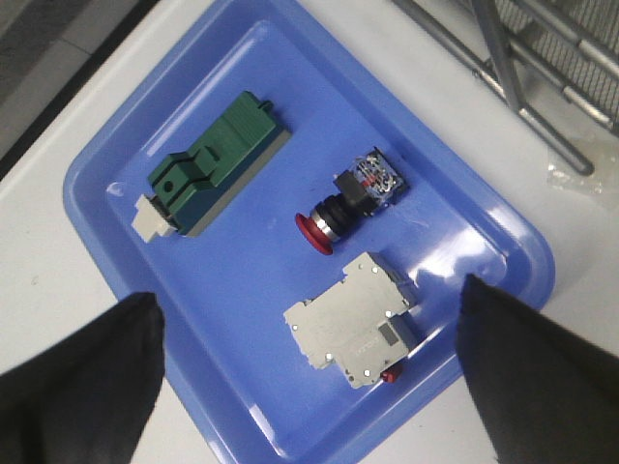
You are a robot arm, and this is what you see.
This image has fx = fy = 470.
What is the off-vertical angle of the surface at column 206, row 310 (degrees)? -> 89 deg
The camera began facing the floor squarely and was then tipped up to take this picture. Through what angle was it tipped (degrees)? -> 22 deg
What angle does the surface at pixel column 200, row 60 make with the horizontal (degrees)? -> 69 deg
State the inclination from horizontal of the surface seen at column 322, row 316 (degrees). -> 0 deg
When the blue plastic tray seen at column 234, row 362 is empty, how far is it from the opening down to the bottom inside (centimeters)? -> 3.0 centimeters
